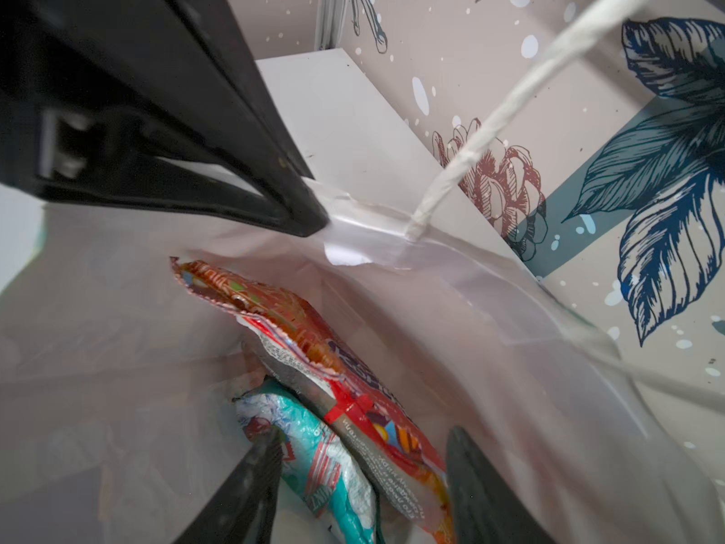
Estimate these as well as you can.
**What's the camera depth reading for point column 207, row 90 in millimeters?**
69mm

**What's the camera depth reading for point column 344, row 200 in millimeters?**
108mm

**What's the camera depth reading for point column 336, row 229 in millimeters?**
113mm

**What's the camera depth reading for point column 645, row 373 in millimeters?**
433mm

